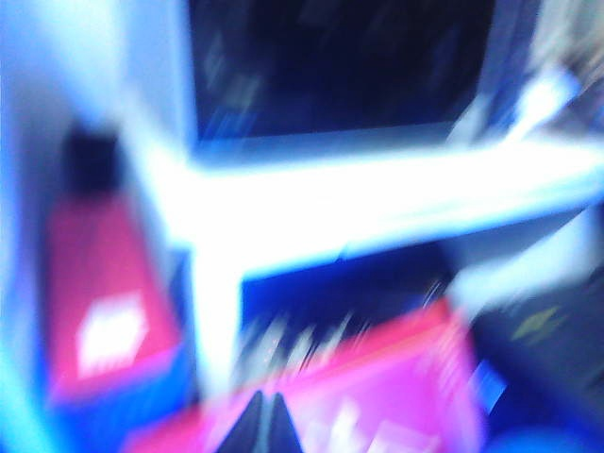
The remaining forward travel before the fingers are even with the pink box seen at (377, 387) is 28.4 centimeters.
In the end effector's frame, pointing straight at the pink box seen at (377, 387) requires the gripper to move down.
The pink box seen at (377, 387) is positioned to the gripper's right.
